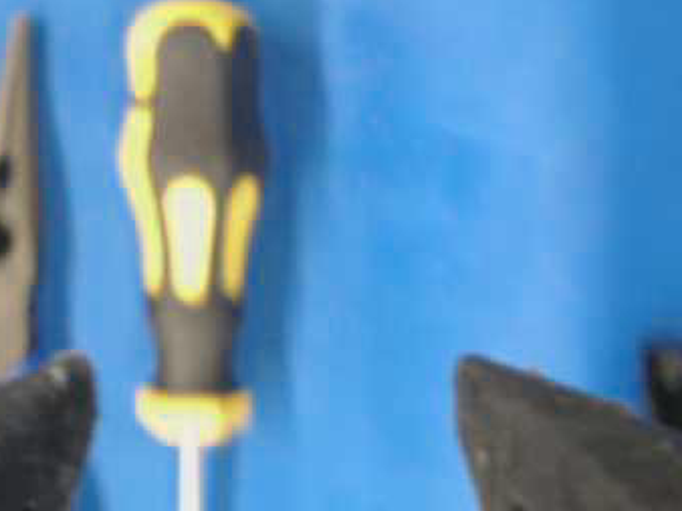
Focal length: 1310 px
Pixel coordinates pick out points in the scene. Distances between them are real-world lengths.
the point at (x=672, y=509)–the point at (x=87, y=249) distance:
0.200 m
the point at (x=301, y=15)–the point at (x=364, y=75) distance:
0.018 m
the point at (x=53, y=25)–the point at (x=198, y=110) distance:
0.047 m
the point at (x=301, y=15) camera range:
0.276 m
